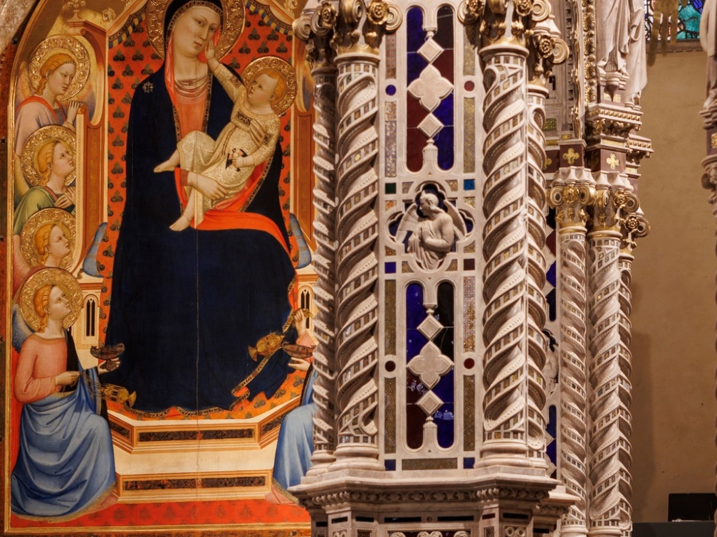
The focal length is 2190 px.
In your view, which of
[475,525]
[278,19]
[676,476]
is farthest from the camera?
[676,476]

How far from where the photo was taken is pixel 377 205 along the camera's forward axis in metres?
10.6

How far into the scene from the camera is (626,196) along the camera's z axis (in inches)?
679

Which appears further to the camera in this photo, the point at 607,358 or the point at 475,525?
the point at 607,358

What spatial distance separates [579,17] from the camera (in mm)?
16907

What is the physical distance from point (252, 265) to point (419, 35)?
18.2 ft

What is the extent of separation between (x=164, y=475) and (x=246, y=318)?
1.27m

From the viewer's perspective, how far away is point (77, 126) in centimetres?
1653

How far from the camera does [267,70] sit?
16.2 m

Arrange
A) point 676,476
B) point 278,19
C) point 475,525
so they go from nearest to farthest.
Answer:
point 475,525 < point 278,19 < point 676,476

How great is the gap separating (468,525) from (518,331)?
0.95m

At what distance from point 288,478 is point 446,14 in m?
5.61

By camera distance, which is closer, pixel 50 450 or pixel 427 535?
pixel 427 535

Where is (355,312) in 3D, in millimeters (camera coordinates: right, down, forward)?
(-13, 213, 10559)

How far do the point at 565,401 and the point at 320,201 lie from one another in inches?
246

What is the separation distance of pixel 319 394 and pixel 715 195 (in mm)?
2783

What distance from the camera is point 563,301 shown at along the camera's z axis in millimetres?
16976

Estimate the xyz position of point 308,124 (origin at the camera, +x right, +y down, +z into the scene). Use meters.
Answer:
(-0.36, -1.05, 16.10)

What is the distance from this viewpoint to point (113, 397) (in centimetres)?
1618

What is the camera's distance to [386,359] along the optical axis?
10.5m

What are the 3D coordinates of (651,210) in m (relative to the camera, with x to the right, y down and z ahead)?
(4.50, -0.89, 33.55)

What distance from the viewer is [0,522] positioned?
54.0ft
